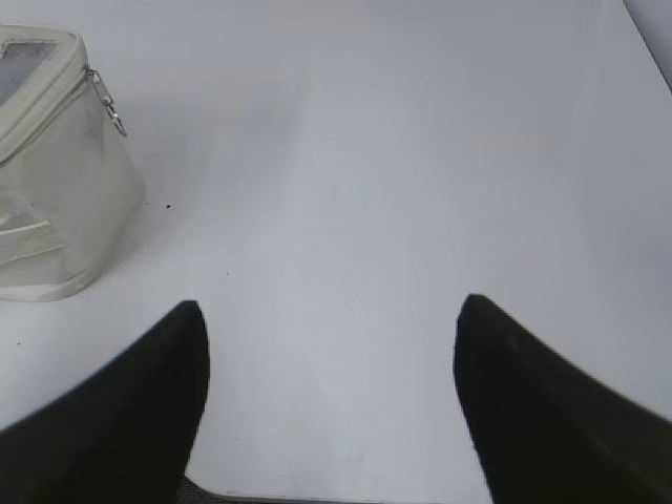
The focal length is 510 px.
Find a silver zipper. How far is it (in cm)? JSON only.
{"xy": [91, 74], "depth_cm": 33.3}
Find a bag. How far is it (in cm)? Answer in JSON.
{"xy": [70, 184], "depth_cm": 33.9}
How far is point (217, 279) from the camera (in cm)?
40.1
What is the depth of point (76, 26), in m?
0.610
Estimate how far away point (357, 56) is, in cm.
55.4
